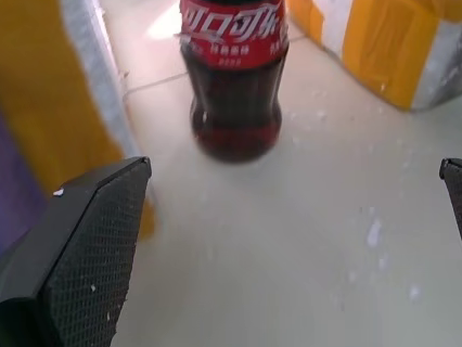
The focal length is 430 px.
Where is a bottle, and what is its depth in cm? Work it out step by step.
Position in the image: (234, 42)
Edges: (183, 20), (284, 17)
Span in the image = √((284 − 183)² + (20 − 17)²) = 101 px
Real span ≈ 5.0 cm
Depth = focal length × real span ÷ span in the image = 430 × 5.0 ÷ 101 = 21.3 cm
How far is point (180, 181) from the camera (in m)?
0.27
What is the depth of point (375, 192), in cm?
26.3
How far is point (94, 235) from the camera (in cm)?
7.1
